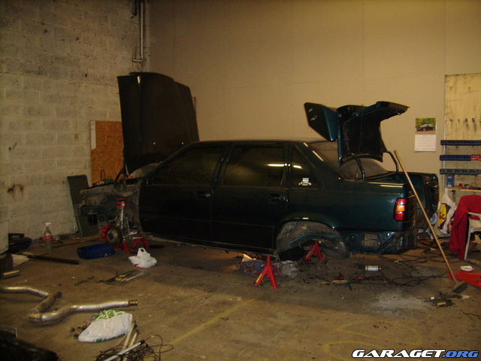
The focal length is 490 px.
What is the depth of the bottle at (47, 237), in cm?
668.8
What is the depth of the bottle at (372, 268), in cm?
566.3
